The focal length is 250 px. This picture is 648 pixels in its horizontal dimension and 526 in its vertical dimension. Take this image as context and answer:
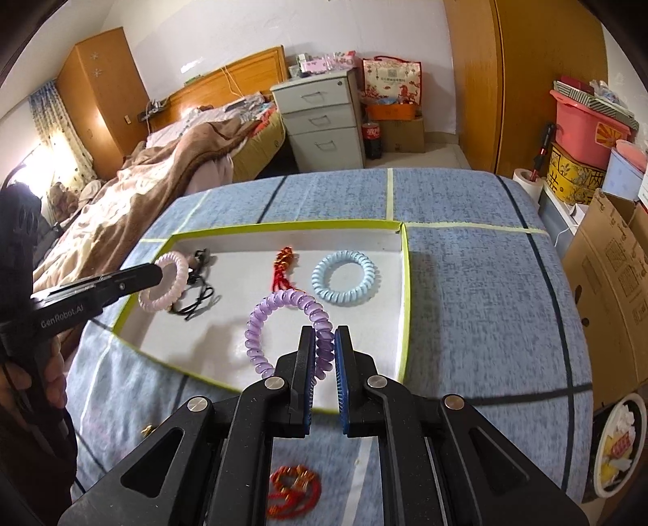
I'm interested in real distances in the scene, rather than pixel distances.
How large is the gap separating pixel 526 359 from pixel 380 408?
0.144 meters

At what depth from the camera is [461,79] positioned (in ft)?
2.888

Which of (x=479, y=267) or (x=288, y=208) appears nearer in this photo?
(x=479, y=267)

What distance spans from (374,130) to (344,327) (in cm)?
142.7

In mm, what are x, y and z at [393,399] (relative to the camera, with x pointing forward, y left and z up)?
(65, -21, -38)

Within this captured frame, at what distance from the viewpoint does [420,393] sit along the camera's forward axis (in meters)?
0.138

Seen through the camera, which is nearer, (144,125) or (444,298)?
(444,298)

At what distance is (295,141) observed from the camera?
1.238 metres

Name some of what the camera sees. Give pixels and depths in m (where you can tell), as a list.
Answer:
- blue cloth (486, 283): 0.174 m
- purple coil ring (284, 328)

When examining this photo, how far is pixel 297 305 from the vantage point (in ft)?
0.437

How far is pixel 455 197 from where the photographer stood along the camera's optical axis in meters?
0.247

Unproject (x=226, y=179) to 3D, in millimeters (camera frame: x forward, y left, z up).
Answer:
(831, 354, 340)

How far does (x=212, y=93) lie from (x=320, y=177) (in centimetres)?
178.8

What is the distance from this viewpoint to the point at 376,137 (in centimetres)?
126.8

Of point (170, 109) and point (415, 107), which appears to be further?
point (170, 109)

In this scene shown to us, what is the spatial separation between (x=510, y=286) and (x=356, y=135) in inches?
48.37

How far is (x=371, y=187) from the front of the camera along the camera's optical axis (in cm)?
28.8

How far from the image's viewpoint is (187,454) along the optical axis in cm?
4.2
